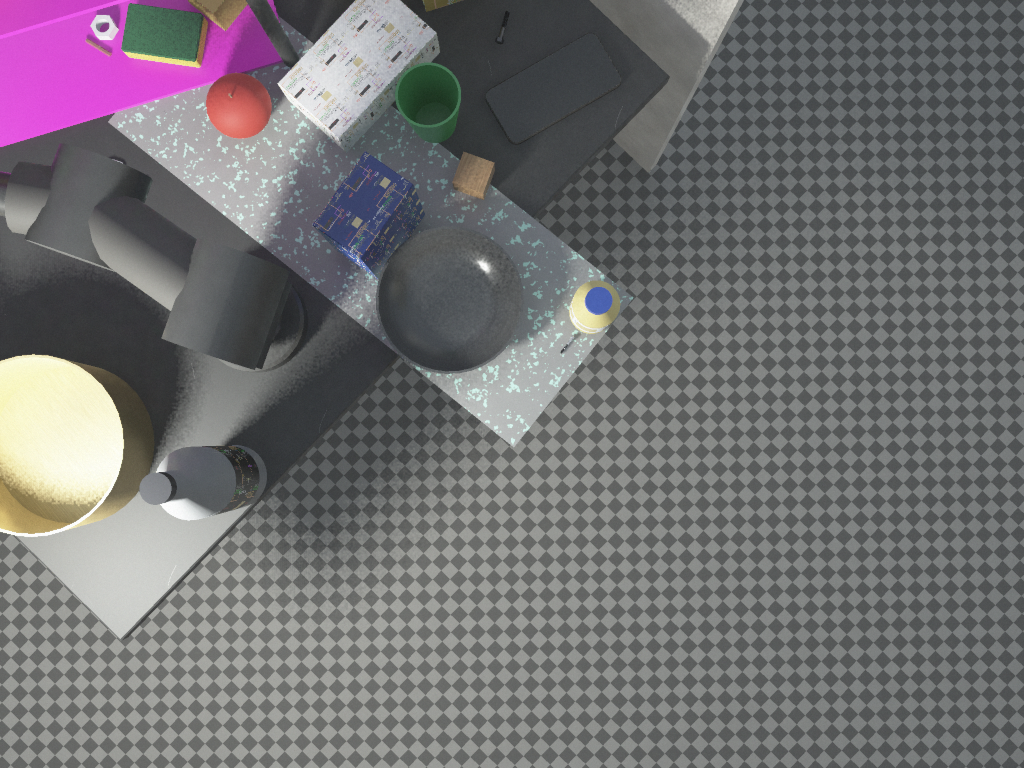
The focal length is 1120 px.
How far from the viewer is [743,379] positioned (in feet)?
6.722

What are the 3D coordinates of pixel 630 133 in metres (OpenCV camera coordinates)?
(0.208, -0.439, 1.956)

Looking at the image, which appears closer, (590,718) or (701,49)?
(701,49)

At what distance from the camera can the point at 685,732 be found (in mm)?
2019

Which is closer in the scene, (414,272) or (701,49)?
(414,272)

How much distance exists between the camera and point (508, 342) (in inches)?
51.48

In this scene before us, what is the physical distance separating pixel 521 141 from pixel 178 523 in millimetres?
618

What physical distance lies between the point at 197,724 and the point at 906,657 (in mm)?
1292

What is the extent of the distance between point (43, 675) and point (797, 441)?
4.715 ft

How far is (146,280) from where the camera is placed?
3.502 ft

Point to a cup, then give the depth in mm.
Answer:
(429, 100), 1348 mm

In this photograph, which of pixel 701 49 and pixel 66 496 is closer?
pixel 66 496

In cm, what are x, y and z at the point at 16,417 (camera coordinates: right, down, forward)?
(-59.5, 4.0, 133.9)

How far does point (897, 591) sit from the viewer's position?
2.031 meters

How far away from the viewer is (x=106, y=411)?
52.72 inches

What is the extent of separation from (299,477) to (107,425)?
719 mm

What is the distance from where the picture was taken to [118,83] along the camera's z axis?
4.441 ft

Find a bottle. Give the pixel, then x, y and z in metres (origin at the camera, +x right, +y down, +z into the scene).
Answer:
[594, 307], at (0.091, -0.085, 1.235)

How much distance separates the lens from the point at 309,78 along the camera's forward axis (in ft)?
4.245
